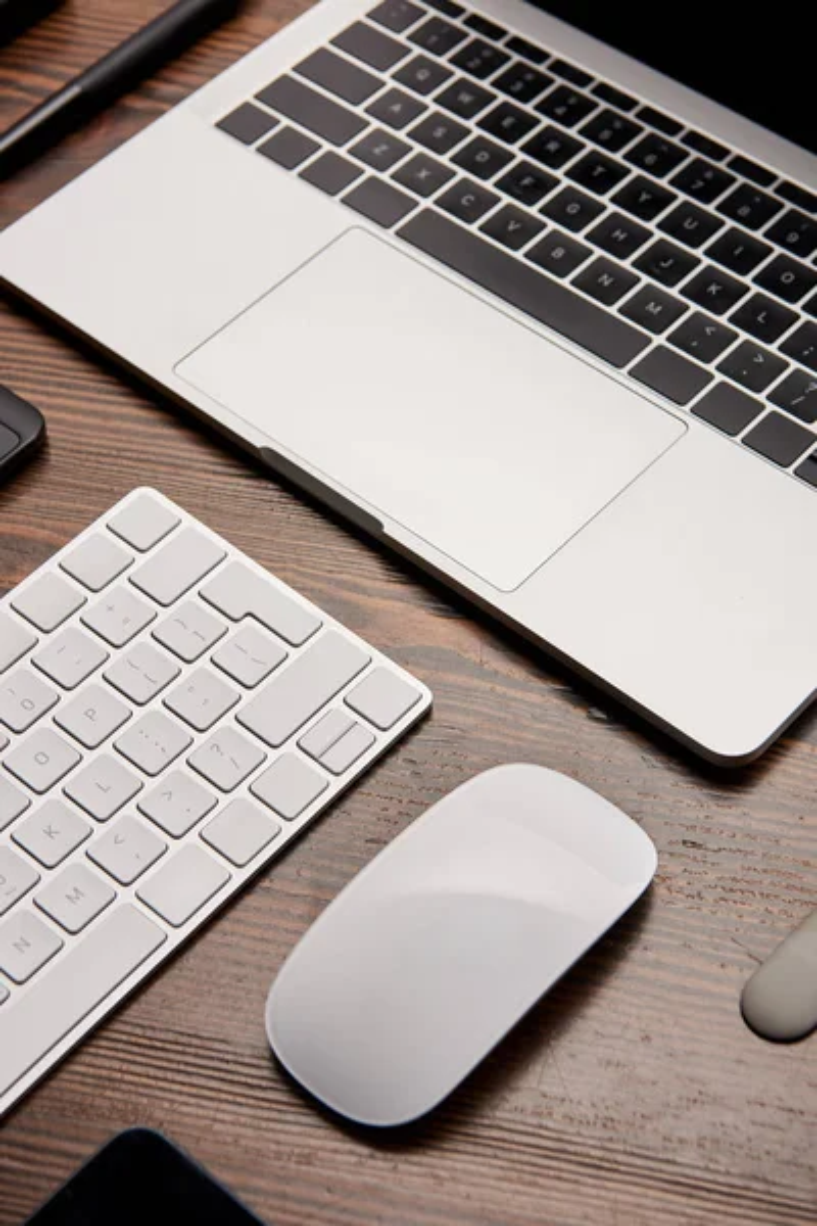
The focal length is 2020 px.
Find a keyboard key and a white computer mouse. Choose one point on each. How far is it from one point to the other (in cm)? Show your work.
Keyboard key: pixel (523, 289), depth ≈ 63.8 cm
White computer mouse: pixel (450, 940), depth ≈ 52.6 cm
Gap across the image ≈ 18.9 cm
Depth gap = 63.8 − 52.6 = 11.2 cm
Straight-line distance = √(gap across the image² + depth gap²) = √(18.9² + 11.2²) = 22.0 cm
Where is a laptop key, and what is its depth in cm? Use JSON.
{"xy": [311, 111], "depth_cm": 67.7}
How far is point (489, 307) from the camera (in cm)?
63.6
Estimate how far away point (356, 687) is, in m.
0.582
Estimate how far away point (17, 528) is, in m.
0.619
